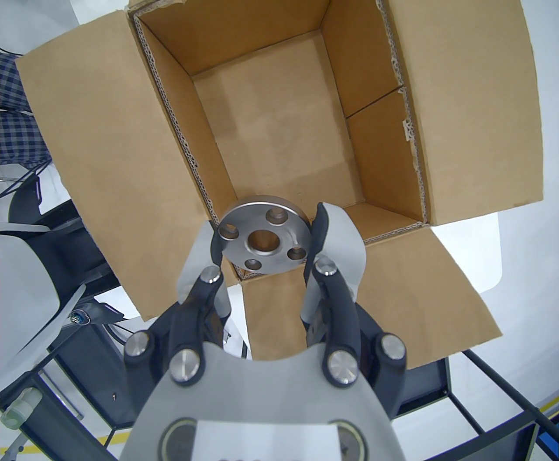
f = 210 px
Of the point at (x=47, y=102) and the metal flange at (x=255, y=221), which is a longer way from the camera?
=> The point at (x=47, y=102).
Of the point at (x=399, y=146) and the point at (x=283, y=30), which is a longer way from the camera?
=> The point at (x=283, y=30).
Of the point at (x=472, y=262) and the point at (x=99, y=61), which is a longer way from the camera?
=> The point at (x=472, y=262).
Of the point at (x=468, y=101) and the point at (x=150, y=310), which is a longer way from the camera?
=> The point at (x=150, y=310).
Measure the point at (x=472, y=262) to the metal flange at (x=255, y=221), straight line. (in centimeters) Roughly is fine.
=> Around 55 cm.
